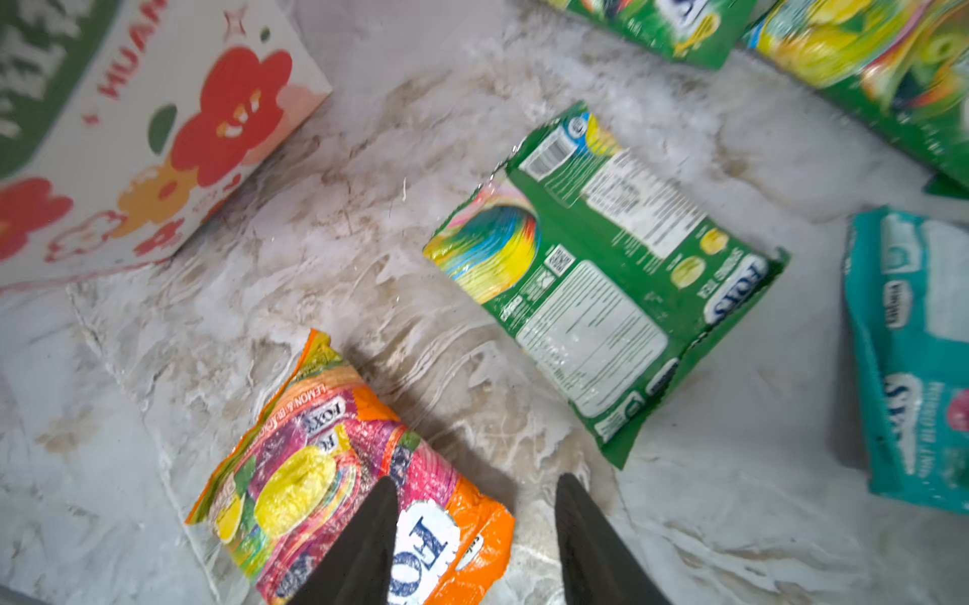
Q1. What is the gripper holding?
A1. The gripper isn't holding anything; there is nothing between its fingers.

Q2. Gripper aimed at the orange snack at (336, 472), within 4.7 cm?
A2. No.

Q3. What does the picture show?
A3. It shows orange, green and teal packets and a floral-patterned box on a marbled surface, with two dark gripper fingers at the bottom edge.

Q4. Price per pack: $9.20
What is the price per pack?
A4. The price is $9.20 per pack.

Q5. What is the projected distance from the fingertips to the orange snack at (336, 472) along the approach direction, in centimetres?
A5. Approximately 6.7 cm.

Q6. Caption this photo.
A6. Colourful packets scattered on a marbled surface beneath a gripper.

